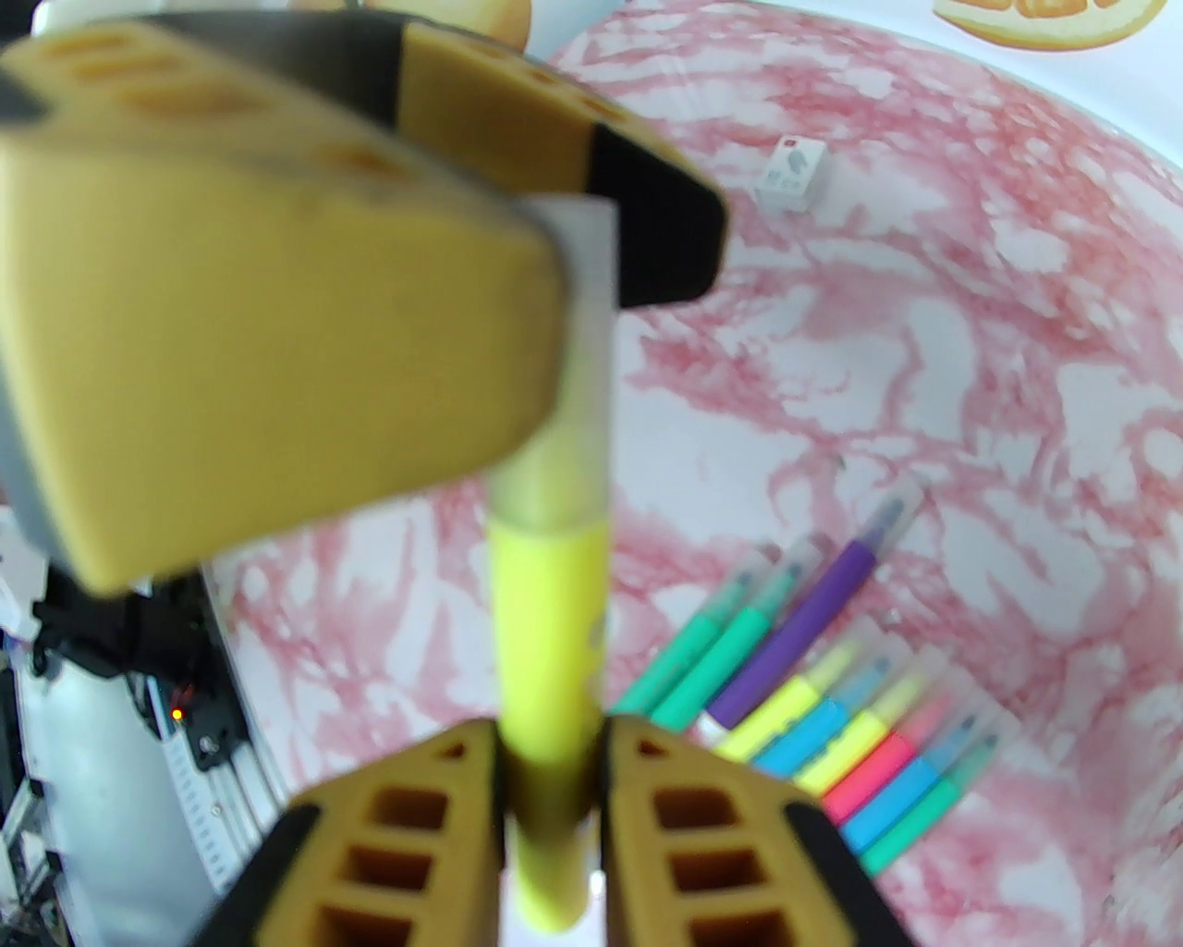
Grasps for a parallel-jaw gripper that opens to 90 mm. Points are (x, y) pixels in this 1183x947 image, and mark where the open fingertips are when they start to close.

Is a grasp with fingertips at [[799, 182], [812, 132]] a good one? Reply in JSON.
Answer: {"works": false, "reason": "finger_hits_object"}

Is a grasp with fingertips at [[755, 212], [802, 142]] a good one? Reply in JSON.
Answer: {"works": true}

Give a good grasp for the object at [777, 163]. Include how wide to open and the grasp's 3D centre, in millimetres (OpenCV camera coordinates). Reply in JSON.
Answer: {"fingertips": [[740, 214], [848, 152]], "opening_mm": 88, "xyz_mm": [147, -161, 326]}

